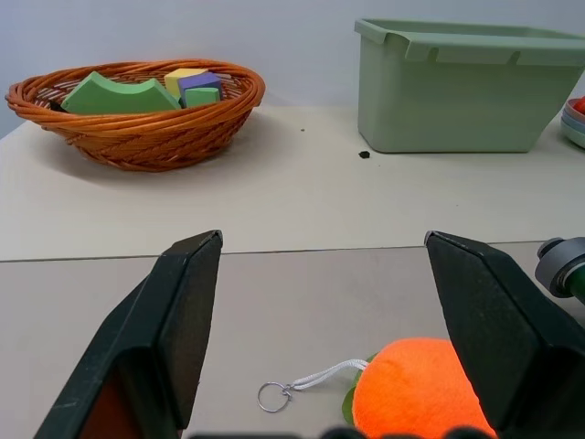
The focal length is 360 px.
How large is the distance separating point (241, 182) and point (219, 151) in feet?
0.277

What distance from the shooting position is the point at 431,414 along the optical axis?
0.141 meters

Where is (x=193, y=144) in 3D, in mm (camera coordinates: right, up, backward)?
(-99, 76, -359)

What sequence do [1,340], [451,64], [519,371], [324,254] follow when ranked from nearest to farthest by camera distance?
[519,371] < [1,340] < [324,254] < [451,64]

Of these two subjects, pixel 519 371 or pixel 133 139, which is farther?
pixel 133 139

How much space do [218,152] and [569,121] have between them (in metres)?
0.489

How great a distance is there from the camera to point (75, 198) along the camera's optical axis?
12.51 inches

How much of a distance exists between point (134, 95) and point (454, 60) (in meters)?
0.333

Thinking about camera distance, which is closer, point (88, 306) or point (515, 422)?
point (515, 422)

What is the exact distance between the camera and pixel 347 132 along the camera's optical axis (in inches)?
19.80

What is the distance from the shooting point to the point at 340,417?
0.563 ft

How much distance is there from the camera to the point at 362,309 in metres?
0.231

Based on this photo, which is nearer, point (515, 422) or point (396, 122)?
point (515, 422)

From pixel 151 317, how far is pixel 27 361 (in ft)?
0.611

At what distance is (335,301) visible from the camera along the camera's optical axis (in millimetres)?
236

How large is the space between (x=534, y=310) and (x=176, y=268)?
68mm

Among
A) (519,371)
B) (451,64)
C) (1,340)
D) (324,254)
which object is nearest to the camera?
(519,371)

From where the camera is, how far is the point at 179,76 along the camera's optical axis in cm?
43.9

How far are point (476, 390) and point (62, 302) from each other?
0.241 metres

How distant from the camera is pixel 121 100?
368 millimetres

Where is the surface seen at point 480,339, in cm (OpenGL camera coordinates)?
(4.0, -2.5, -7.6)

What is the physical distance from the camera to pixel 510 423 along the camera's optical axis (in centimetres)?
6.7

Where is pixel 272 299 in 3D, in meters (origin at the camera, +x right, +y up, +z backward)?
(-0.013, -0.051, -0.235)
